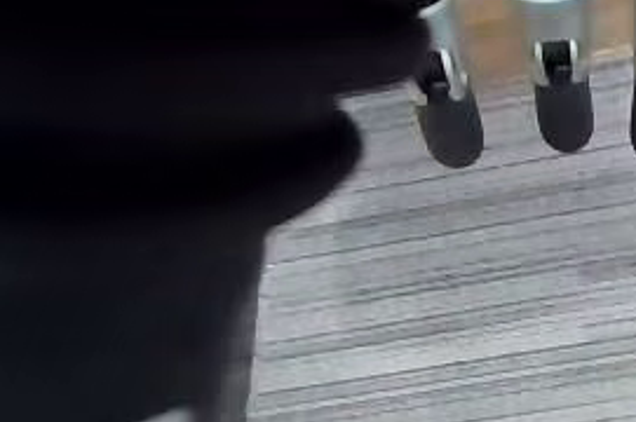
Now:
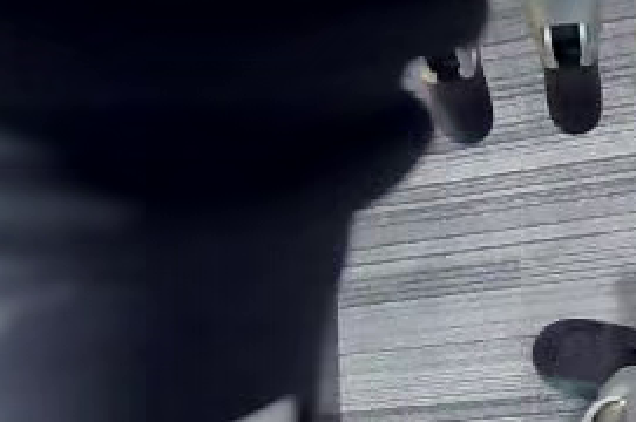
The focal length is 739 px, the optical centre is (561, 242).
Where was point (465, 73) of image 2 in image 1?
moved
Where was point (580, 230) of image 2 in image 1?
out of view
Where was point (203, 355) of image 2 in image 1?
on the gripper
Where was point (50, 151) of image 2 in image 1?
on the gripper
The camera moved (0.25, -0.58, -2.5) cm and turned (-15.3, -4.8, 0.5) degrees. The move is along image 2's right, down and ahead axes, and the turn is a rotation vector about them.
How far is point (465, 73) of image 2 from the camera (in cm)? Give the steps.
In image 1: it moved, so can't triangulate
Depth ~ 16.7 cm
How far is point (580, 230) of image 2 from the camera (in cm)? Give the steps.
In image 1: out of view, so can't triangulate
Depth ~ 64.9 cm
